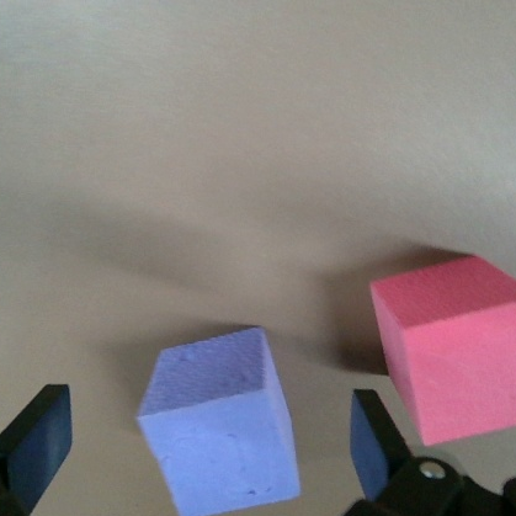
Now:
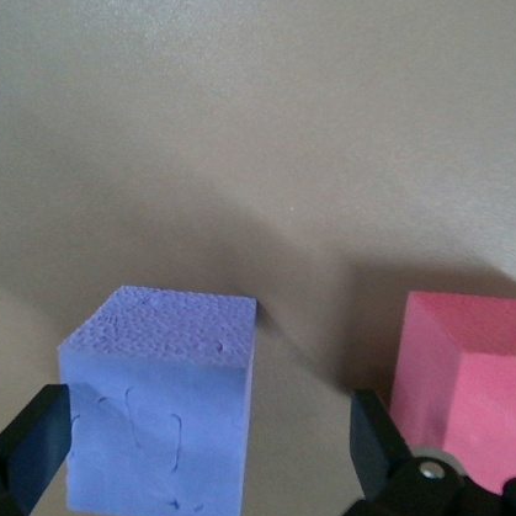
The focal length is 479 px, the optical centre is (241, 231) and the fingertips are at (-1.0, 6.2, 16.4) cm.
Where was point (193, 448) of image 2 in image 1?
[250, 451]
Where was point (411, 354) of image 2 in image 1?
[384, 329]
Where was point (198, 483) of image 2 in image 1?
[262, 472]
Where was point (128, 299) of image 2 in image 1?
[170, 361]
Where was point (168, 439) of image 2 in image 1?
[231, 451]
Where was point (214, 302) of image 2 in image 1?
[232, 340]
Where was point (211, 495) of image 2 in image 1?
[274, 478]
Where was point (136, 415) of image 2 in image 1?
[204, 443]
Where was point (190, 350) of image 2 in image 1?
[225, 387]
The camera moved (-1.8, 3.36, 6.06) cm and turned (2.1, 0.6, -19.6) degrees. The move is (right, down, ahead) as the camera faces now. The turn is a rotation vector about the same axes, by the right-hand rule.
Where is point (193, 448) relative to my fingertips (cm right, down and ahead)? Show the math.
Match in image 1: (250, 451)
Lens distortion: small
Corrected for the turn = (250, 451) rotated by (-2.1, -0.6, 19.6) degrees = (167, 462)
Shift in x = 167 − 193 = -26 px
Pixels from centre = 167 − 241 = -74 px
Depth = (focal length × move right − pixels from centre × move ahead) ÷ shift = (479 × (-1.8) − (-74) × 6.06) ÷ (-26) = (-862.2 − (-448.44)) ÷ (-26) = -413.76 ÷ (-26) = 15.9 cm
Right of the camera = (x − centre x) × depth ÷ focal length = (193 − 241) × 15.9 ÷ 479 = -1.6 cm
Down from the camera = (y − centre y) × depth ÷ focal length = (448 − 231) × 15.9 ÷ 479 = 7.2 cm
From the fingertips = (right, down, depth) − fingertips = (-1.6, 7.2, 15.9) − (-1.0, 6.2, 16.4) = (-0.6, 1.0, -0.5) cm
Would closing now pinch that exact spot? yes
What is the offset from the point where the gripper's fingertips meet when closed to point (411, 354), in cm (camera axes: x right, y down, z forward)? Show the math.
Match in image 1: (384, 329)
Lens distortion: small
Corrected for the turn = (384, 329) rotated by (-2.1, -0.6, 19.6) degrees = (336, 389)
Shift in x = 336 − 411 = -75 px
Pixels from centre = 336 − 241 = 95 px
Depth = (focal length × move right − pixels from centre × move ahead) ÷ shift = (479 × (-1.8) − 95 × 6.06) ÷ (-75) = (-862.2 − 575.7) ÷ (-75) = -1437.9 ÷ (-75) = 19.2 cm
Right of the camera = (x − centre x) × depth ÷ focal length = (411 − 241) × 19.2 ÷ 479 = 6.8 cm
Down from the camera = (y − centre y) × depth ÷ focal length = (354 − 231) × 19.2 ÷ 479 = 4.9 cm
From the fingertips = (right, down, depth) − fingertips = (6.8, 4.9, 19.2) − (-1.0, 6.2, 16.4) = (7.8, -1.3, 2.8) cm
Would closing now pinch that exact spot? no
